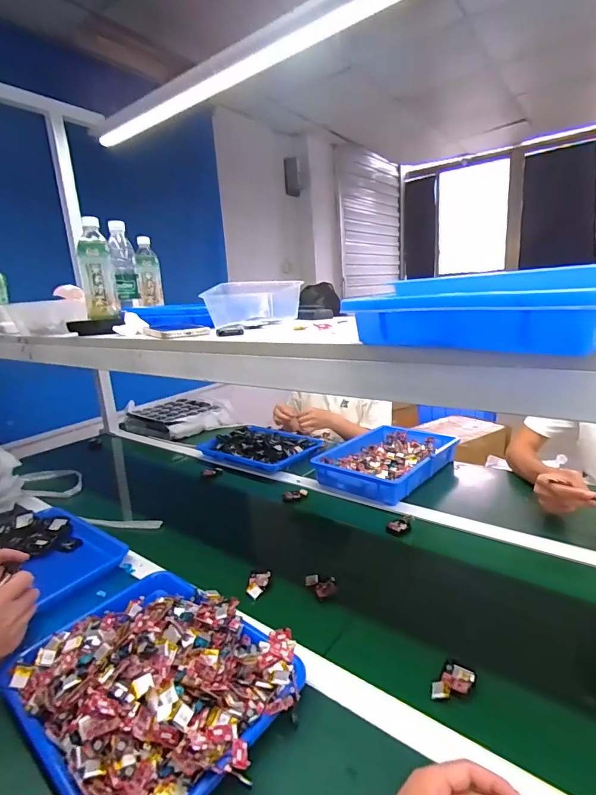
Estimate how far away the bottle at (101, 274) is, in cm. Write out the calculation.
Edge pixels: (86, 216), (105, 318)
True span ≈ 20.8 cm
Span in pixels = √((105 − 86)² + (318 − 216)²) = 104 px
Focal length ≈ 420 px
Distance = focal length × true span ÷ span in pixels = 420 × 20.8 ÷ 104 = 84.0 cm
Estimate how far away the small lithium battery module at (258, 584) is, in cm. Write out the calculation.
Edge pixels: (255, 572), (255, 600)
True span ≈ 4.7 cm
Span in pixels = 600 − 572 = 28 px
Distance = focal length × true span ÷ span in pixels = 420 × 4.7 ÷ 28 = 70.5 cm
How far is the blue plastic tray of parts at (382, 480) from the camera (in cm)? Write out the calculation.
Edge pixels: (310, 463), (457, 441)
True span ≈ 39.9 cm
Span in pixels = √((457 − 310)² + (463 − 441)²) = 149 px
Distance = focal length × true span ÷ span in pixels = 420 × 39.9 ÷ 149 = 112.5 cm
